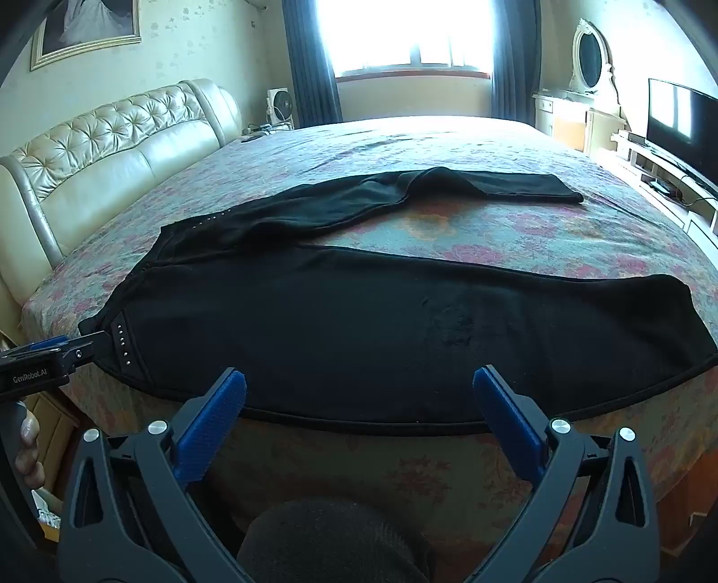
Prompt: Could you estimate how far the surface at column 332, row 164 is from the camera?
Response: ~65.1 centimeters

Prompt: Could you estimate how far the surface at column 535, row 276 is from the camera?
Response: ~24.8 centimeters

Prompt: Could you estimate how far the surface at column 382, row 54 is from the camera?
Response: ~231.1 centimeters

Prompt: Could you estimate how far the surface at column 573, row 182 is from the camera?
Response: ~45.4 centimeters

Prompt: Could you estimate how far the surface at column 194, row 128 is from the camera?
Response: ~121.0 centimeters

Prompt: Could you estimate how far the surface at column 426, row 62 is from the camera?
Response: ~230.6 centimeters

